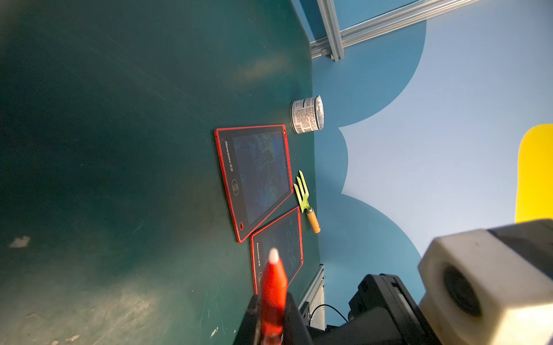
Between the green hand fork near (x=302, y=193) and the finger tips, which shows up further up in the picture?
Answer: the green hand fork near (x=302, y=193)
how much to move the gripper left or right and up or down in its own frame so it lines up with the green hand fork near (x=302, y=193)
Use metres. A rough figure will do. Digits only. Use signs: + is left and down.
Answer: (-0.08, 0.15)
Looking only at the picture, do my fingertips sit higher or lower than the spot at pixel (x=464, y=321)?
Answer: higher
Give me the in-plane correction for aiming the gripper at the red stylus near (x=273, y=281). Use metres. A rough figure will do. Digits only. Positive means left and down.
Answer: (0.00, -0.02)
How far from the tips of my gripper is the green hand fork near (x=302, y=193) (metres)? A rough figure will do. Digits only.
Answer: 0.41
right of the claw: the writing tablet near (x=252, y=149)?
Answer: nope
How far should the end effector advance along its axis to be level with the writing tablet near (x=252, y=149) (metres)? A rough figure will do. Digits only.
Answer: 0.22
